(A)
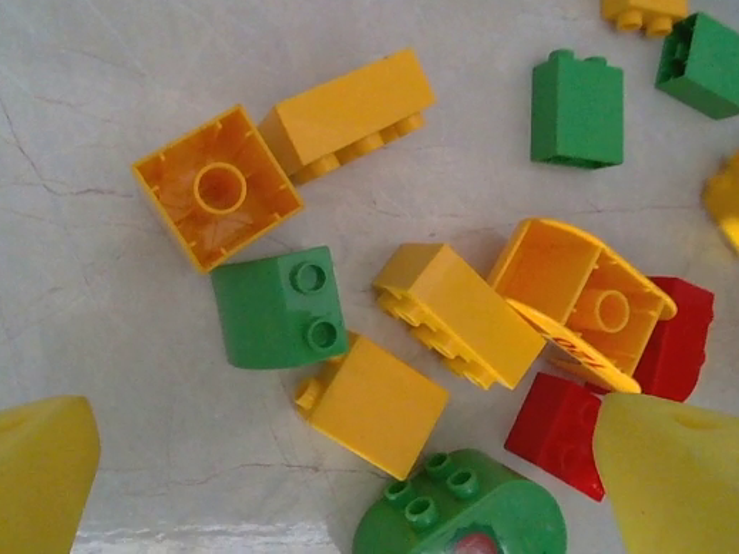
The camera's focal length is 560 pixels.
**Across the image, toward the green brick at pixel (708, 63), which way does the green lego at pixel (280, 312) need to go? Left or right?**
right

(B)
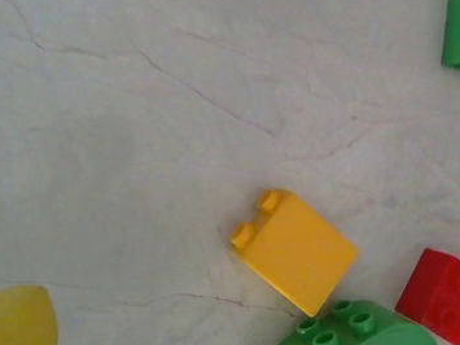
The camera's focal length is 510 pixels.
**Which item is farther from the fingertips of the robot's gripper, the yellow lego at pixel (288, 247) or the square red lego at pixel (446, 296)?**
square red lego

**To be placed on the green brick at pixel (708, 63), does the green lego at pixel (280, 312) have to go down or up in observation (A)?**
up

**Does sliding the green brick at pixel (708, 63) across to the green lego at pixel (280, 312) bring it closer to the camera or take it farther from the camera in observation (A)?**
closer

